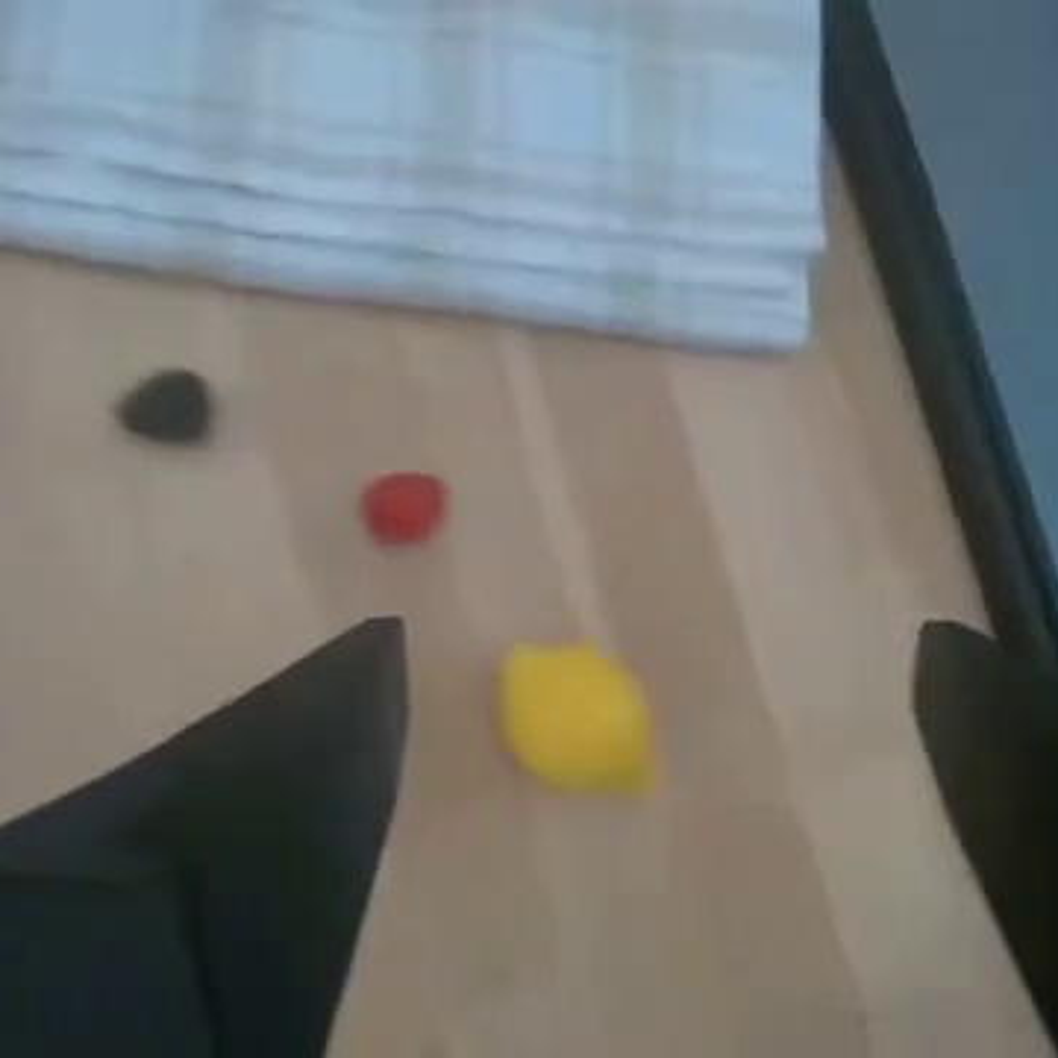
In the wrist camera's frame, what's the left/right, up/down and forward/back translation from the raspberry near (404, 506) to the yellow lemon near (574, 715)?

right: 54 mm, down: 64 mm and back: 10 mm

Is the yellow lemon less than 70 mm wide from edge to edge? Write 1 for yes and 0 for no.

1

